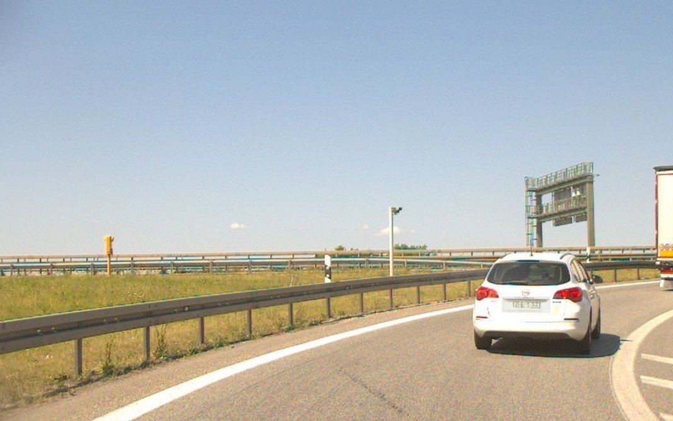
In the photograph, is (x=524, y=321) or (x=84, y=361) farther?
(x=524, y=321)

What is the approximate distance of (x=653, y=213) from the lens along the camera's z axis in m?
33.9

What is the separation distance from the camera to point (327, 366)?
13.2 metres

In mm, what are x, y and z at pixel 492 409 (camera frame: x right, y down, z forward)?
(1525, 1851, 9920)

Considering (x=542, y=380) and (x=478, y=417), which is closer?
(x=478, y=417)

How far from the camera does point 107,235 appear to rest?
5033 centimetres

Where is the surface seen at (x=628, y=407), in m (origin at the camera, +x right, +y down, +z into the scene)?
(2.94, 1.89, 10.23)

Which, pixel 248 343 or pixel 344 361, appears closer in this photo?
pixel 344 361

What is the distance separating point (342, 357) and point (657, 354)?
4855 mm

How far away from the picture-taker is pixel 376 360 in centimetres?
1409

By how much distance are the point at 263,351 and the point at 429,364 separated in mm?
2592

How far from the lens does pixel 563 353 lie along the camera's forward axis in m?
15.4

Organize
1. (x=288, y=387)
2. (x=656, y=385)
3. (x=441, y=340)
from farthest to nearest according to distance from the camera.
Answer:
(x=441, y=340)
(x=656, y=385)
(x=288, y=387)

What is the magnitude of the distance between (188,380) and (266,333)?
19.7ft

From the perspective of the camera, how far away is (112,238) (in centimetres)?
5043

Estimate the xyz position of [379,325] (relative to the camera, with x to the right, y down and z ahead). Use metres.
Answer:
(0.82, 2.10, 19.43)

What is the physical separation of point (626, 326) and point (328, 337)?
22.0 ft

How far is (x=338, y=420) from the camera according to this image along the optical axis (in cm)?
896

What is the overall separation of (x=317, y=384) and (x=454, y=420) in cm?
257

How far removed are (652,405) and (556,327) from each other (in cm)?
407

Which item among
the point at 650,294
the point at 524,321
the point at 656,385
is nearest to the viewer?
the point at 656,385

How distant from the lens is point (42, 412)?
30.0ft

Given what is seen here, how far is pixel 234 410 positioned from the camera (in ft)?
30.9
